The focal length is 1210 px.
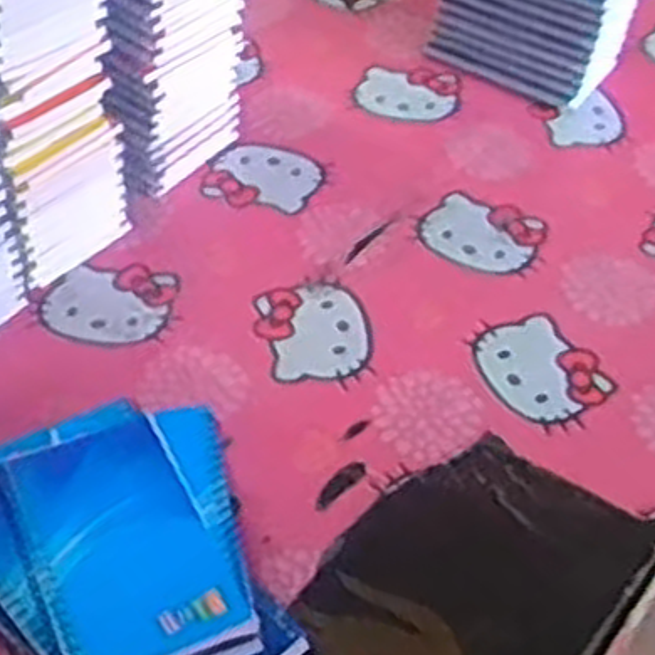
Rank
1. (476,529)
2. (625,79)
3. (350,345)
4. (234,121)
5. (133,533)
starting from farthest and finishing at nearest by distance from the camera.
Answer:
1. (625,79)
2. (234,121)
3. (350,345)
4. (476,529)
5. (133,533)

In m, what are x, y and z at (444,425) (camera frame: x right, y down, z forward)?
(0.069, 0.057, 0.725)

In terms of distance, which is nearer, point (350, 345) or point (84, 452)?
point (84, 452)

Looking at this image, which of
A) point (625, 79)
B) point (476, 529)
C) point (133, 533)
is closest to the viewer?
point (133, 533)

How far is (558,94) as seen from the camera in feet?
3.21

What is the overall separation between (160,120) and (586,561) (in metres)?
0.39

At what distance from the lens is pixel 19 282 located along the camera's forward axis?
2.439 ft

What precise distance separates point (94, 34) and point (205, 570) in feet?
1.12

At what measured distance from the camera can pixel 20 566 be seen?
1.876 ft

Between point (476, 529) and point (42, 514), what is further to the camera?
point (476, 529)

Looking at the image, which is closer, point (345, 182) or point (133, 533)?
point (133, 533)

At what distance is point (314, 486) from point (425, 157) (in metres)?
0.32

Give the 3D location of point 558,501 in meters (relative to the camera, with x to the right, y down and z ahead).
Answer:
(0.130, 0.097, 0.699)

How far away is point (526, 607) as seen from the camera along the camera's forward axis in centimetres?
65.3

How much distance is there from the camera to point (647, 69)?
1045 millimetres

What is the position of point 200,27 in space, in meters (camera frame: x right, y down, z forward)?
(-0.083, -0.197, 0.783)

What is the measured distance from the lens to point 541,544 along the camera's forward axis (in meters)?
0.68

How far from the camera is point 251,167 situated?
0.88 meters

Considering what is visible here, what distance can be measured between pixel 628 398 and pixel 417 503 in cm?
16.2

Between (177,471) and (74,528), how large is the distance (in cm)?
5.9

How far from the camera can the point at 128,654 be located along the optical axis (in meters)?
0.54

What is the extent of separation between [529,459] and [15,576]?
11.92 inches

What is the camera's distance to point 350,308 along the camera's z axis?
78.5 cm
